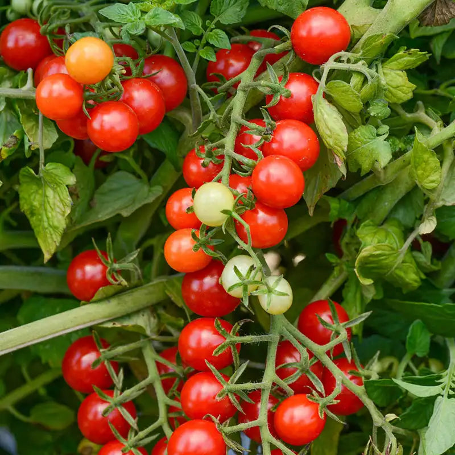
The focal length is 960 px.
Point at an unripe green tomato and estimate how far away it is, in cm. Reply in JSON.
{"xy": [212, 203], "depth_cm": 41.8}
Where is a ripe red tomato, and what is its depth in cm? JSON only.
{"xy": [204, 344], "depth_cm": 47.2}
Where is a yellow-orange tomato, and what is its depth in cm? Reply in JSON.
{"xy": [89, 60], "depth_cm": 44.8}
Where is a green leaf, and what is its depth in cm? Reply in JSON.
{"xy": [46, 203], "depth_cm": 51.7}
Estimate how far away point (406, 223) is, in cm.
53.1
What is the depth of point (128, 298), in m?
0.536
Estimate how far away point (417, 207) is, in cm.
52.6
